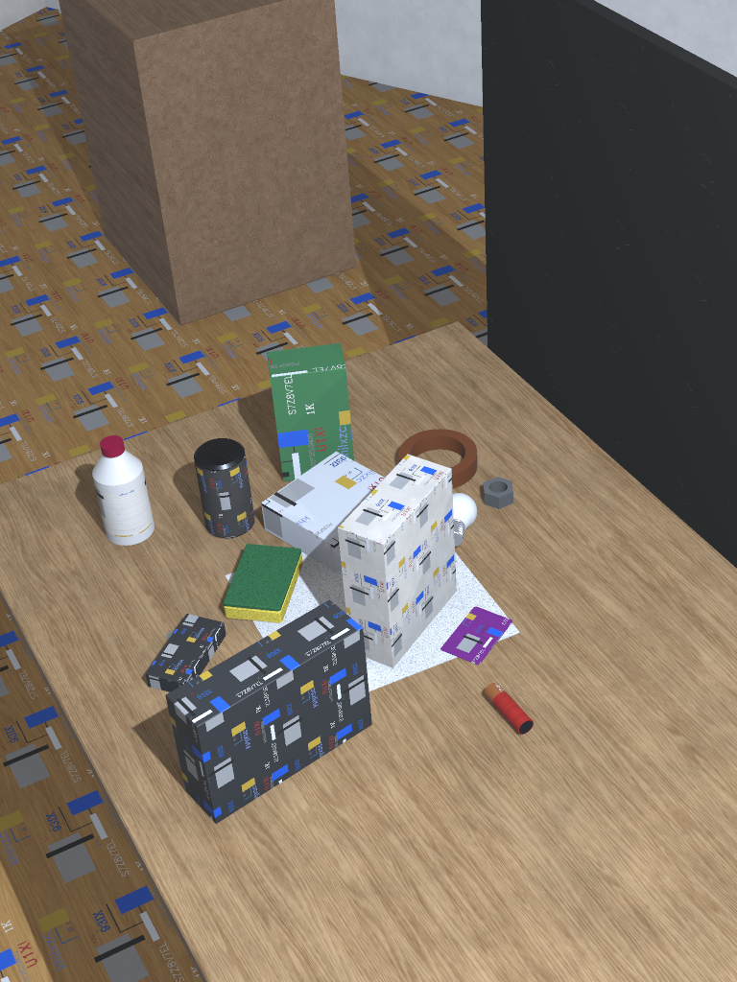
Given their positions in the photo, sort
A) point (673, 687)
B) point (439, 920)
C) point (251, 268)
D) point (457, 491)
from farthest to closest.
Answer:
point (251, 268) > point (457, 491) > point (673, 687) > point (439, 920)

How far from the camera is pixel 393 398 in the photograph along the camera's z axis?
2259mm

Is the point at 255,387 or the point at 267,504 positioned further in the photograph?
the point at 255,387

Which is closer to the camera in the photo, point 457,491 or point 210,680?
point 210,680

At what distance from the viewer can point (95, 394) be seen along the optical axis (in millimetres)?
3533

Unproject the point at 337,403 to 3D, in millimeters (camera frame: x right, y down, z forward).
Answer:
(-41, -116, 2052)

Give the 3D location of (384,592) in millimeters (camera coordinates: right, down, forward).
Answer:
(18, 115, 1758)

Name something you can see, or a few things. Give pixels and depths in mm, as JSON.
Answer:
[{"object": "box", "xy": [185, 652], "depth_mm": 1846}, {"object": "can", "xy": [225, 487], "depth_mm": 1981}]

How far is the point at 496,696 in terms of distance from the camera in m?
1.76

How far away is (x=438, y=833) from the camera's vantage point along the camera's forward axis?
1642 millimetres

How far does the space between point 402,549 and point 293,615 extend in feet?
0.73

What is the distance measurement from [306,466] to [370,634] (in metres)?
0.37

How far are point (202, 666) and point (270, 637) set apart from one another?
8.21 inches

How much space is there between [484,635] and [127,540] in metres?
0.50

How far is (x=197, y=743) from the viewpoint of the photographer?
1.60 metres

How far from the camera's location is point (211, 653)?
6.121 ft

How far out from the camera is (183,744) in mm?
1636

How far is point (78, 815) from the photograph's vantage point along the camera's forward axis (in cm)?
258.3
